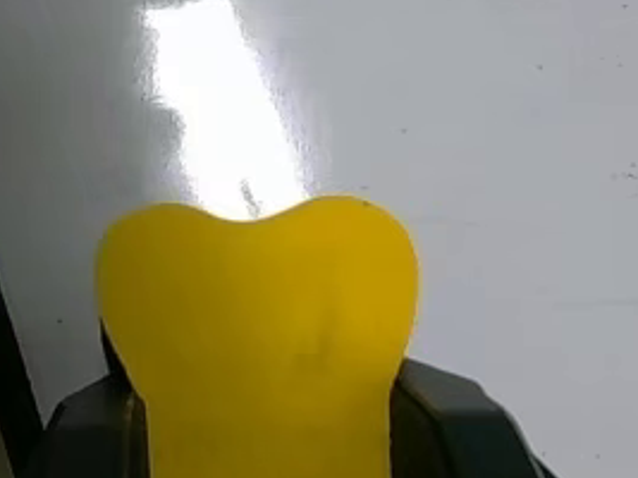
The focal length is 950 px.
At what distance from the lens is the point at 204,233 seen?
91 millimetres

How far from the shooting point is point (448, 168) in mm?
118

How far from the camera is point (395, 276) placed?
93 mm

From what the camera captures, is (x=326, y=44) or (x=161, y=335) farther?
(x=326, y=44)

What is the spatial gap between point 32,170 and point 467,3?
5.7 cm

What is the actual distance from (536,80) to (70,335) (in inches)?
2.53

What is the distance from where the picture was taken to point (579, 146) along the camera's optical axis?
0.12 metres

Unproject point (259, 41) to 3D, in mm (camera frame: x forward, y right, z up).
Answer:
(117, -7, 24)

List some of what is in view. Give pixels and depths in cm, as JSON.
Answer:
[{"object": "eraser", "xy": [261, 460], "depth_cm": 8.4}]

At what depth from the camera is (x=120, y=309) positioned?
88 mm

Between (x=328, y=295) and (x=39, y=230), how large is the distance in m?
0.04

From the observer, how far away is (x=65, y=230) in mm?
107

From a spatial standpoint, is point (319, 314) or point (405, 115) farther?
point (405, 115)

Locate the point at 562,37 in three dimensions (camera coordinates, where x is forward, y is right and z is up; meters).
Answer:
(0.124, 0.029, 0.024)

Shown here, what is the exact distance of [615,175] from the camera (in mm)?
121

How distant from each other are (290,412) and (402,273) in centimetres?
1.8

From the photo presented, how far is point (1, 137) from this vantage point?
108 mm
